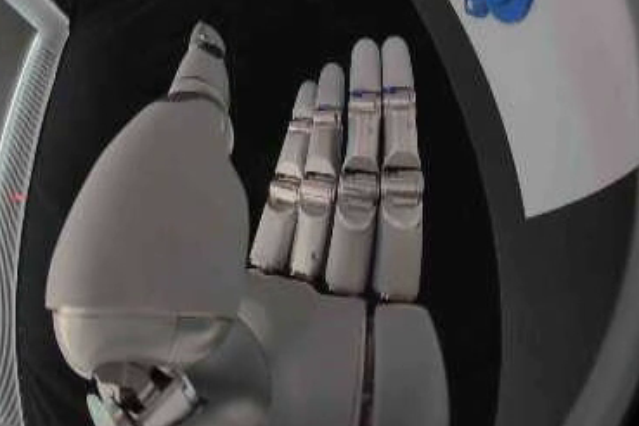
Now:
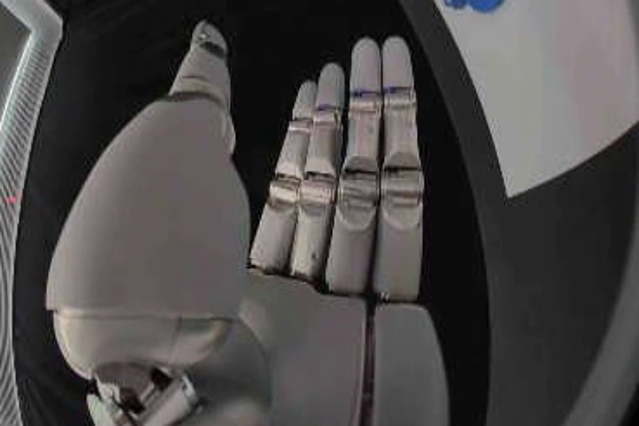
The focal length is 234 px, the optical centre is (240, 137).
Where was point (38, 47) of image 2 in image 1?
[45, 46]
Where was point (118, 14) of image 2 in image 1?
[124, 14]
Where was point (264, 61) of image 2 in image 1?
[271, 64]
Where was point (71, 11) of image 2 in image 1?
[78, 10]
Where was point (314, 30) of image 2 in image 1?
[322, 32]
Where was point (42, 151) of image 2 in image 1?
[46, 150]
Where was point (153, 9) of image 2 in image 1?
[159, 9]
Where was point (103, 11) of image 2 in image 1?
[108, 10]
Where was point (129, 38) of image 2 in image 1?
[134, 39]
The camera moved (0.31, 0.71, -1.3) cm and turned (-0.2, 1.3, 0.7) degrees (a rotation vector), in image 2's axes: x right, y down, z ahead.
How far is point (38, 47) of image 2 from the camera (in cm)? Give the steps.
In image 1: (45, 46)
Lens distortion: too large to triangulate
Estimated depth ≈ 116.6 cm
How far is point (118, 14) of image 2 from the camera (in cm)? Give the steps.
In image 1: (124, 14)
Lens distortion: too large to triangulate
Estimated depth ≈ 111.5 cm
